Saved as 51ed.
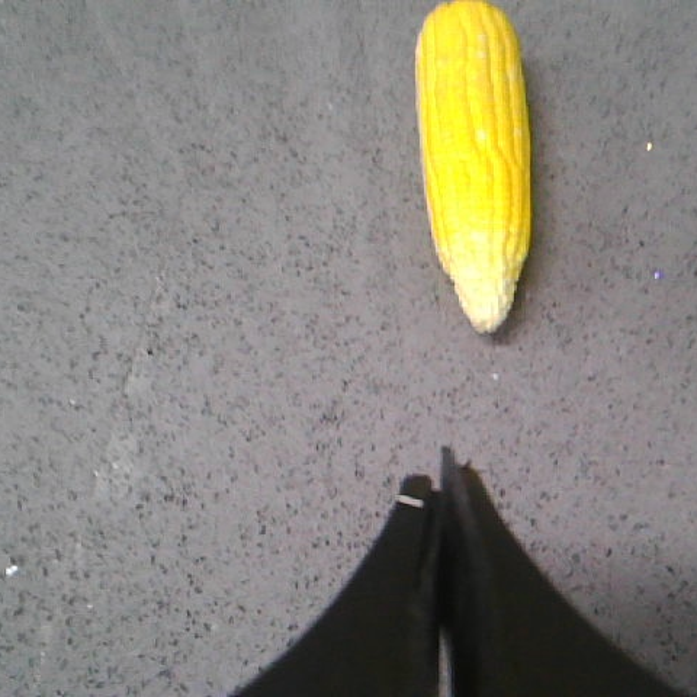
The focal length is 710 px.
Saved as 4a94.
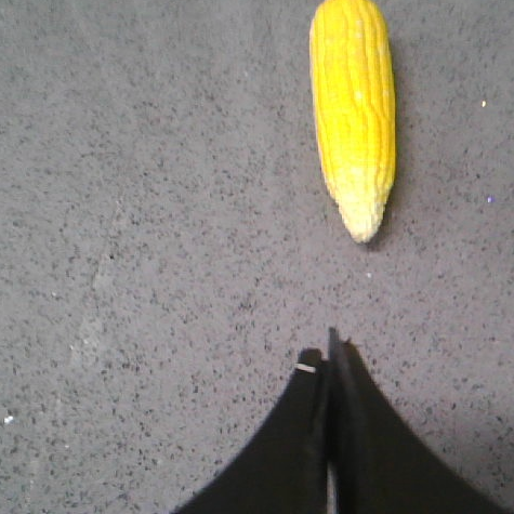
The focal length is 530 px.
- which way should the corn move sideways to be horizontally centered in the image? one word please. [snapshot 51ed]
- Left.
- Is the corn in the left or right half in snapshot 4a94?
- Right.
